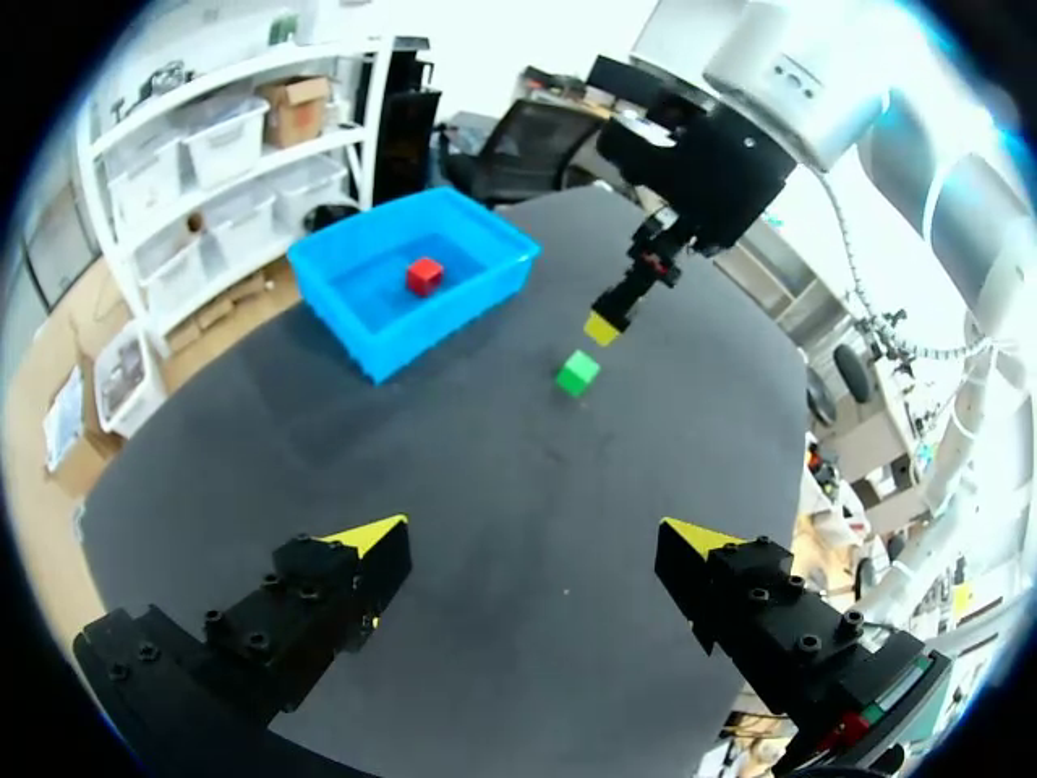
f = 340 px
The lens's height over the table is 11 inches.
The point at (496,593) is 0 inches above the table.
